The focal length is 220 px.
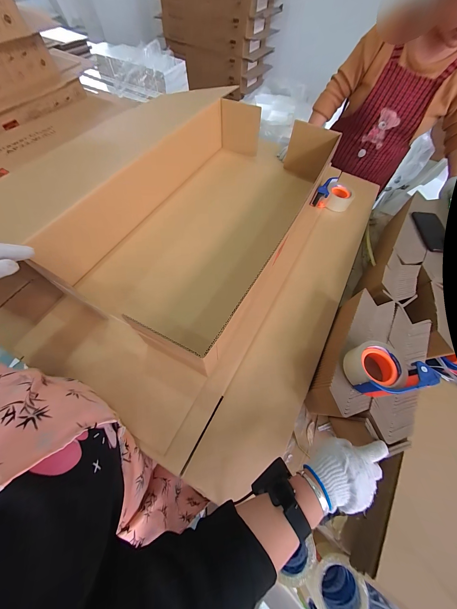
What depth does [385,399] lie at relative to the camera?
0.44 meters

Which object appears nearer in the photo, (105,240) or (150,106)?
(105,240)

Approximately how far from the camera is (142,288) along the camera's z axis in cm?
63.8

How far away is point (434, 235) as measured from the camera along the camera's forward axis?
26.09 inches

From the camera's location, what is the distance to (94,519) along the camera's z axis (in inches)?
7.44

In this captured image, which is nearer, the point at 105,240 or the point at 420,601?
the point at 420,601

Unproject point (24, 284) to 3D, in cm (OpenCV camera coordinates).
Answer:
(-60.7, -5.9, 64.5)

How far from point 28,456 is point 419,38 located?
1.38 meters

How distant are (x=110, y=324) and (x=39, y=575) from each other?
19.20 inches

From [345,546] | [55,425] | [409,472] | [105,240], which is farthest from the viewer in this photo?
[105,240]

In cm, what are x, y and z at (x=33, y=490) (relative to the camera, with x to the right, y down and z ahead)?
(-15.5, 14.8, 17.2)

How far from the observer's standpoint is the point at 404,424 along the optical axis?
418mm

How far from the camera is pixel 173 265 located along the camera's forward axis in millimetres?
691

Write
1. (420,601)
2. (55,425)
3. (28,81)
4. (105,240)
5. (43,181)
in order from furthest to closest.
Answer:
(28,81) > (43,181) > (105,240) > (420,601) > (55,425)

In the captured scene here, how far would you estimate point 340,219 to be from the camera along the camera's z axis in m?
0.84

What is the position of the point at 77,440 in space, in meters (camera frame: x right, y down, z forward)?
(-0.156, 0.140, 0.224)

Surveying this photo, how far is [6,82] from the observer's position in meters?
1.18

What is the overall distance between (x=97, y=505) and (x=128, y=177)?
77.2cm

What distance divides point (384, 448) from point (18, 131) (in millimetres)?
2010

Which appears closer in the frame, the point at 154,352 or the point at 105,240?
the point at 154,352

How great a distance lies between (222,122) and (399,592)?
1.41m

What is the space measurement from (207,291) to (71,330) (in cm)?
36.8

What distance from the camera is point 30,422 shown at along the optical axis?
21.5 centimetres
